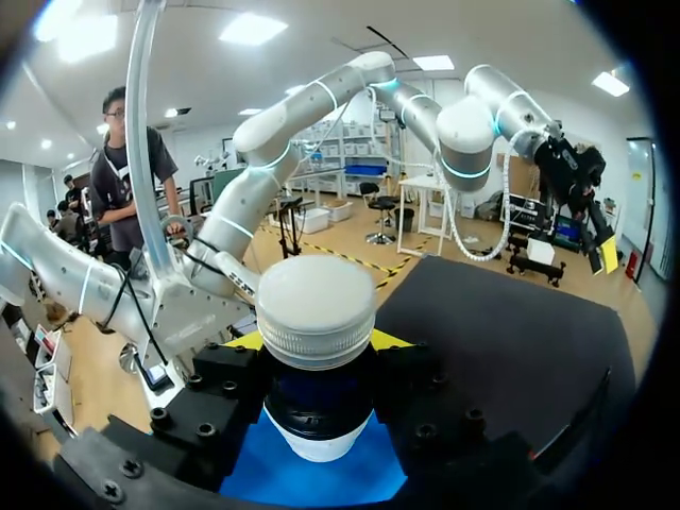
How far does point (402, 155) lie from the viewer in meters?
3.858

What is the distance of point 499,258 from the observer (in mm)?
1901

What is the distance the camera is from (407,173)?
3835 mm

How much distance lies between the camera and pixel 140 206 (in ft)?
0.932

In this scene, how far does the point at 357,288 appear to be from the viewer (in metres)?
0.079

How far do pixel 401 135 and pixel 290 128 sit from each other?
4.013 meters

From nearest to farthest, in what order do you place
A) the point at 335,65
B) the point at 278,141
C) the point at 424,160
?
the point at 278,141
the point at 335,65
the point at 424,160

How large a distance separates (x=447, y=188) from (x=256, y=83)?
171.98 inches

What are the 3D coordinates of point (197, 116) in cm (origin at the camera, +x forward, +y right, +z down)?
(413.0, -319.2, -325.1)

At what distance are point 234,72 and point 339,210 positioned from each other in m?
2.951

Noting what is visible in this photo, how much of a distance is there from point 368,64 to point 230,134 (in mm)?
6109

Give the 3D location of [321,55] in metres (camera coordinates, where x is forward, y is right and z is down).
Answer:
(2.448, -0.086, -2.900)

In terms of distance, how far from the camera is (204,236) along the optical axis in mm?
430

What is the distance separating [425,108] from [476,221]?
3319 millimetres

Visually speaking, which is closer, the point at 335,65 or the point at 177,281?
the point at 177,281

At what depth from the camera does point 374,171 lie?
3952 millimetres

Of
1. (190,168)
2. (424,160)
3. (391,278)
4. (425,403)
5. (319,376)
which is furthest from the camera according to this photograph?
(190,168)

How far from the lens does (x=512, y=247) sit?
197.6cm

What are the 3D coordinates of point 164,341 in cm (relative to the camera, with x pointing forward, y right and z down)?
(31.5, -30.8, 17.6)

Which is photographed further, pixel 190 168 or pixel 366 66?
pixel 190 168

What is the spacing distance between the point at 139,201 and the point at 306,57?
3.598 meters

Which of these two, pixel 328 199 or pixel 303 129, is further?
pixel 328 199

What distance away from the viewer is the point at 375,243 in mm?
2379
